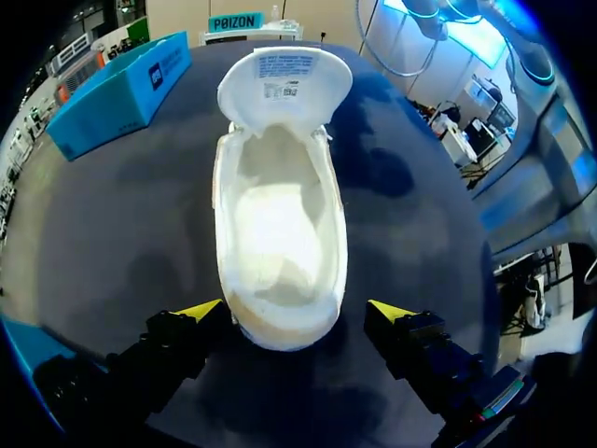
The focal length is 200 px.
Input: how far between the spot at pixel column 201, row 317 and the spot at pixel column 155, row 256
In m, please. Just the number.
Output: 0.161
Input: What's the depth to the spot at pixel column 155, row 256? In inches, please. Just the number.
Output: 7.2
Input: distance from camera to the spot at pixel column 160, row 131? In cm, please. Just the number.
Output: 25.9
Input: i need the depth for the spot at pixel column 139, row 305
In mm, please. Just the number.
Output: 158
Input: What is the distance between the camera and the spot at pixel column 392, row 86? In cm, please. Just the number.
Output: 44.5
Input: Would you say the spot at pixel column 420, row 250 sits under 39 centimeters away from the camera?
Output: yes
